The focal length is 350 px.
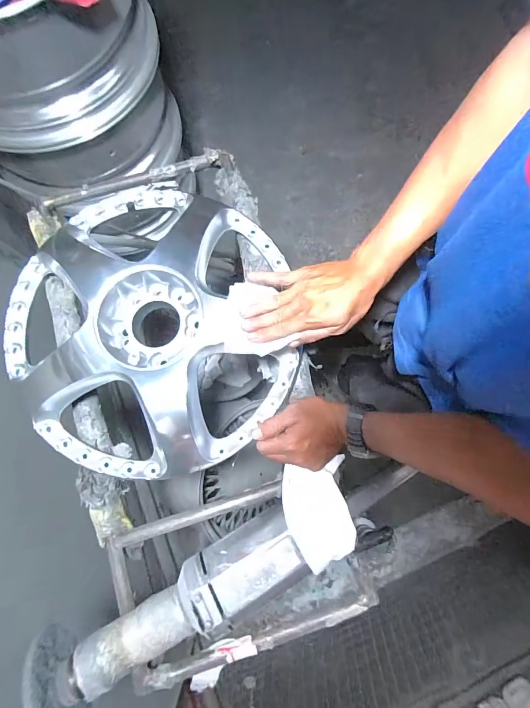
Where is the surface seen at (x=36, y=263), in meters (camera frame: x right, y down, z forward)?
(-0.337, -0.134, 0.514)

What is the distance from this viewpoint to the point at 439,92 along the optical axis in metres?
1.37

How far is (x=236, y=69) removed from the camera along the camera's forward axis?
145.7cm

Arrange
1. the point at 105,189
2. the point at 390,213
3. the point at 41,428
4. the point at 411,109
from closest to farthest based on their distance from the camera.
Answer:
1. the point at 390,213
2. the point at 41,428
3. the point at 105,189
4. the point at 411,109

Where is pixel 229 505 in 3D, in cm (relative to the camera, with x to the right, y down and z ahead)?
(-4.9, 20.9, 48.7)

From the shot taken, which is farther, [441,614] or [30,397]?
[441,614]

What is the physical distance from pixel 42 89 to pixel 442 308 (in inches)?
28.70

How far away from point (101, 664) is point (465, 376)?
19.85 inches

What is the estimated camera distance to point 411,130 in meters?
1.34

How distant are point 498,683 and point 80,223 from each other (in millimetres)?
1576

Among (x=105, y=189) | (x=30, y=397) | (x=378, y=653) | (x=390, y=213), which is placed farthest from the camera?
(x=378, y=653)

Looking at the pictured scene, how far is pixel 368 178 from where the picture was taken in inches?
52.32

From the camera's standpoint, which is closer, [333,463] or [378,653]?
[333,463]

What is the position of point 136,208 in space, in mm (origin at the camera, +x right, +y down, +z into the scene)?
(-199, -226, 539)

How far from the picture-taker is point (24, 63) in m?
0.54

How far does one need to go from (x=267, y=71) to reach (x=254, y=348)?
4.820 ft

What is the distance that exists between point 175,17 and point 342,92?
778 mm

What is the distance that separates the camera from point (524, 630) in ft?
3.54

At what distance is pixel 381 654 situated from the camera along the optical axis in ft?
3.54

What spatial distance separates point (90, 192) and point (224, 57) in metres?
1.34

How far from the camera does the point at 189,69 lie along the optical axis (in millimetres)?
1397

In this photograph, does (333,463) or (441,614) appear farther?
(441,614)

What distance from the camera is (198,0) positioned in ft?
4.67
